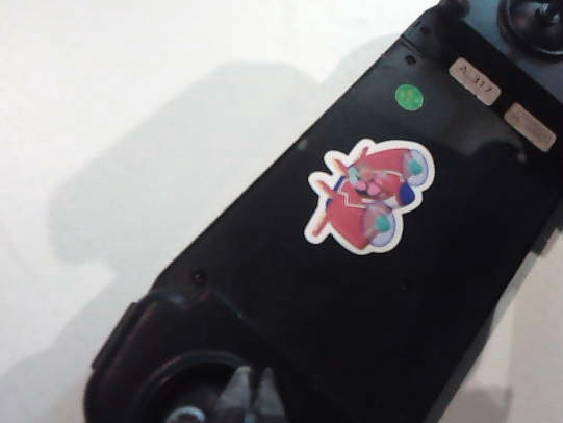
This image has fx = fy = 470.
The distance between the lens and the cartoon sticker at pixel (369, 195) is 14.7 cm.
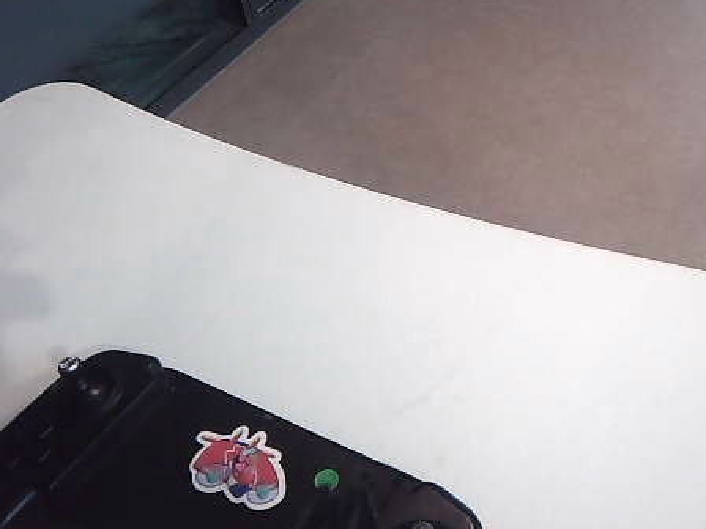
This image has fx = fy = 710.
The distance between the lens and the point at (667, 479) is 30.6 cm.
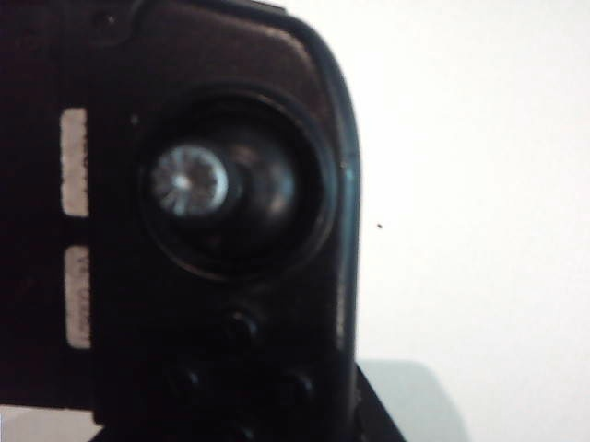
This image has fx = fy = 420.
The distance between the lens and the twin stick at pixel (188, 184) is 6.8 cm.
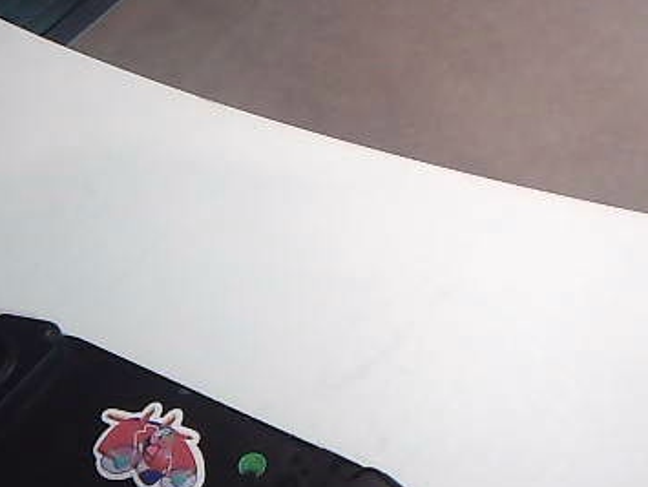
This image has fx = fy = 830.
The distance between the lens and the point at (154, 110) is 47.5 cm.
